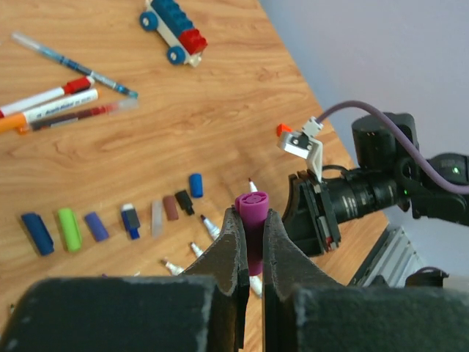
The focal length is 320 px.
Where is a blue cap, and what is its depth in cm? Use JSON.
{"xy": [35, 225], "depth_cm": 28.3}
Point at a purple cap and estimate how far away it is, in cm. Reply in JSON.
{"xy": [250, 202], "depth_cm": 13.1}
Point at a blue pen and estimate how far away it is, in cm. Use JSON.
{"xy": [22, 39], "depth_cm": 35.2}
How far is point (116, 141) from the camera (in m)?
0.380
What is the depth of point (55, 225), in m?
0.303
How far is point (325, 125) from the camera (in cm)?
75.5
